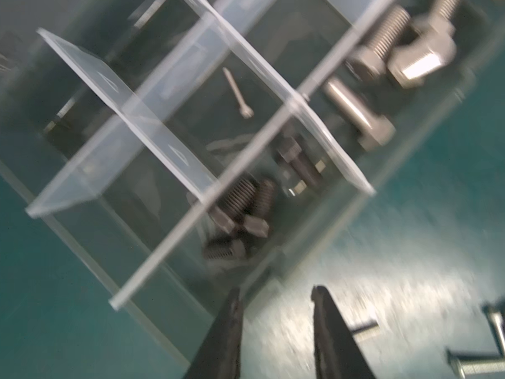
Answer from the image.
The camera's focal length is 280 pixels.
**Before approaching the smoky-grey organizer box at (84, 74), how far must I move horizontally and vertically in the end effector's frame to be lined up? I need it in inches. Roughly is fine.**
4 in left, 2 in up.

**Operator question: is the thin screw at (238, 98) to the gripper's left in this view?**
Yes.

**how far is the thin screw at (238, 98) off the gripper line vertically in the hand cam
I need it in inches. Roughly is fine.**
1 in up.

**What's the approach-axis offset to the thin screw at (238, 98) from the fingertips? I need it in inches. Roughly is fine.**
Roughly 5 in.

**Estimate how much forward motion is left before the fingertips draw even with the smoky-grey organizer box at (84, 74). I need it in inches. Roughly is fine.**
Roughly 4 in.

